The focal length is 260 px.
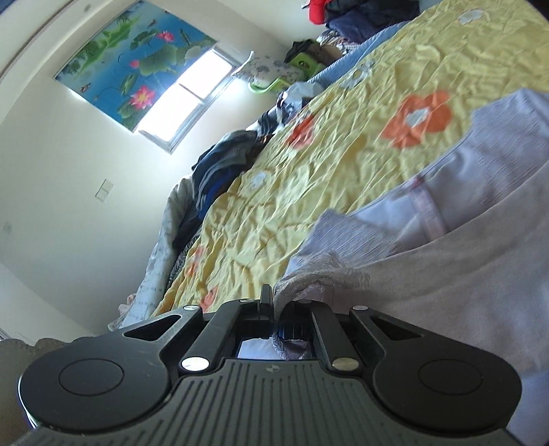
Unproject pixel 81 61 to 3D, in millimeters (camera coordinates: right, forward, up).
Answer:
(-1768, 1485, 1567)

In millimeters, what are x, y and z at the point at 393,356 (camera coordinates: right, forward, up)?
(32, 56, -33)

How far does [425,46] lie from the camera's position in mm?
293

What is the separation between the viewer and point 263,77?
1.829 m

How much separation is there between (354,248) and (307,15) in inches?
96.52

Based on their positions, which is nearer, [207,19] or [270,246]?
[270,246]

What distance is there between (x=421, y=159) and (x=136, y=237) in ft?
7.014

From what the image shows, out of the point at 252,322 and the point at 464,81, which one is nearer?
the point at 252,322

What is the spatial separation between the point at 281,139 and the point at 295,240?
0.423 meters

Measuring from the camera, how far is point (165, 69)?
1.839 m

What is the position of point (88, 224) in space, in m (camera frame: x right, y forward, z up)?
(-1.532, 1.742, 0.046)

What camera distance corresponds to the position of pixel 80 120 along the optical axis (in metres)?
1.604

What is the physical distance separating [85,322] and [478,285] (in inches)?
101.26

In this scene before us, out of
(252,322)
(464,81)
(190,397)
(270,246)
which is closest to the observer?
(190,397)

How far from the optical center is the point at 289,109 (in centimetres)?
75.7

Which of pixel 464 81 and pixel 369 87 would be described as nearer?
pixel 464 81

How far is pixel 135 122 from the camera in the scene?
1815 mm

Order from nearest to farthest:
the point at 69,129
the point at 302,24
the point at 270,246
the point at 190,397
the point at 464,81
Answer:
the point at 190,397
the point at 464,81
the point at 270,246
the point at 69,129
the point at 302,24

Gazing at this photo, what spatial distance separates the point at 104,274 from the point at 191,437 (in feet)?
7.576

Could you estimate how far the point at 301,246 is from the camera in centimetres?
27.7

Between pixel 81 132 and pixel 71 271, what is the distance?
3.939 ft

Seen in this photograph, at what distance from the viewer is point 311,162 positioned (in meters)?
0.417

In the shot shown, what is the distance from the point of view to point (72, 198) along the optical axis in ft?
5.456
